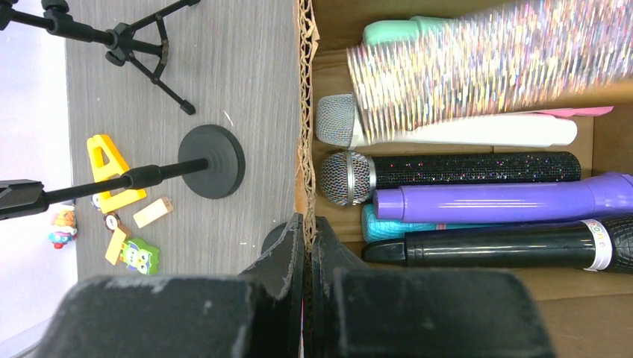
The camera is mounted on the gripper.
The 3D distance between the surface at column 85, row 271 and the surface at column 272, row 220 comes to 44.2 cm.
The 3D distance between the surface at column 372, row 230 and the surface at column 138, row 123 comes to 43.4 cm.
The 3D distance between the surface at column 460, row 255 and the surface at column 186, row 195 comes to 41.1 cm.
